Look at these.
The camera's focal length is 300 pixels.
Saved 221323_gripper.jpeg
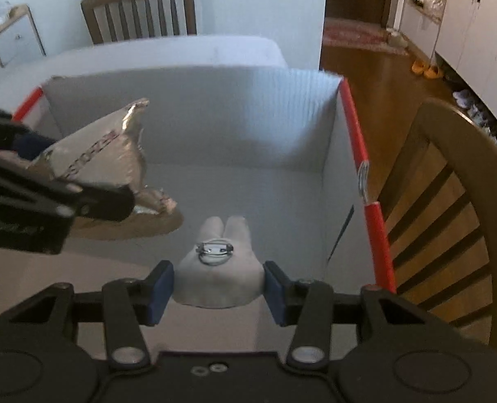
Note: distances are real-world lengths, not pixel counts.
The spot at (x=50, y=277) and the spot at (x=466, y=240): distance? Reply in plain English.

Straight-line distance, the spot at (x=50, y=277) to the spot at (x=466, y=240): 485 mm.

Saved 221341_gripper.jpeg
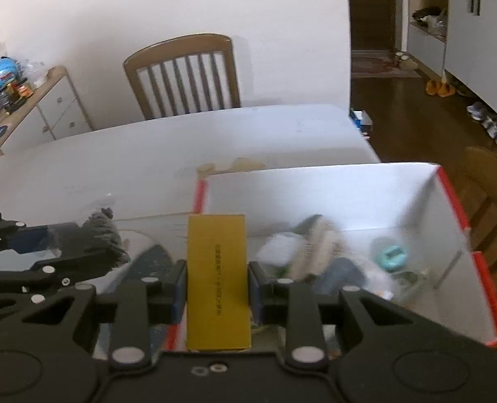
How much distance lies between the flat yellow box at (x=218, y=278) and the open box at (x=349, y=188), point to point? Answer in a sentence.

Between the flat yellow box at (x=218, y=278) and the open box at (x=349, y=188), the distance is 251 mm.

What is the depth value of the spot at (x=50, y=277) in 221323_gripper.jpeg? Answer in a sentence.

From where the picture was taken, the spot at (x=50, y=277) in 221323_gripper.jpeg is about 223 mm away.

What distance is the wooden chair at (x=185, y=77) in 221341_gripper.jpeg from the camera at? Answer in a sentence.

The distance between the lens and the wooden chair at (x=185, y=77) in 221341_gripper.jpeg is 1222 mm.

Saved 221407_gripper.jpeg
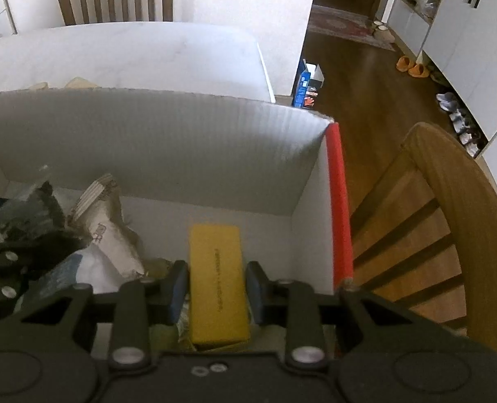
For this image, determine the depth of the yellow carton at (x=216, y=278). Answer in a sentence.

Measured from the camera, the yellow carton at (x=216, y=278) is 139 mm away.

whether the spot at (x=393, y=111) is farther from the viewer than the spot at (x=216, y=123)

yes

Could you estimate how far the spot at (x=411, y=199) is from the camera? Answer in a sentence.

The depth of the spot at (x=411, y=199) is 1225 mm.

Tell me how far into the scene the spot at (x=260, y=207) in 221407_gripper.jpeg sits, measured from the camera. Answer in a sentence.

The distance between the lens and the spot at (x=260, y=207) in 221407_gripper.jpeg is 241 mm.

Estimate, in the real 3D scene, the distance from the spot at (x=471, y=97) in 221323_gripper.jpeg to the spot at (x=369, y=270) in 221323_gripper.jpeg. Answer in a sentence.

distance from the spot at (x=471, y=97) in 221323_gripper.jpeg to the spot at (x=369, y=270) in 221323_gripper.jpeg is roughly 2278 mm

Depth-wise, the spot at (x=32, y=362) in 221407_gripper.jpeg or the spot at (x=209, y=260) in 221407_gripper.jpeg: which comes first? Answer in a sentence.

The spot at (x=32, y=362) in 221407_gripper.jpeg and the spot at (x=209, y=260) in 221407_gripper.jpeg differ in depth, and the closer of them is the spot at (x=32, y=362) in 221407_gripper.jpeg.

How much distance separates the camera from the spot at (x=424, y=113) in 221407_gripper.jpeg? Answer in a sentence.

The spot at (x=424, y=113) in 221407_gripper.jpeg sits 1706 mm from the camera.

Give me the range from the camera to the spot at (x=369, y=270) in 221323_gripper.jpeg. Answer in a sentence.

The distance from the camera to the spot at (x=369, y=270) in 221323_gripper.jpeg is 139 mm.

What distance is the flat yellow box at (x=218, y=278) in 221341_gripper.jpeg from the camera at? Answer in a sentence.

Seen from the camera, the flat yellow box at (x=218, y=278) in 221341_gripper.jpeg lies at a depth of 129 mm.

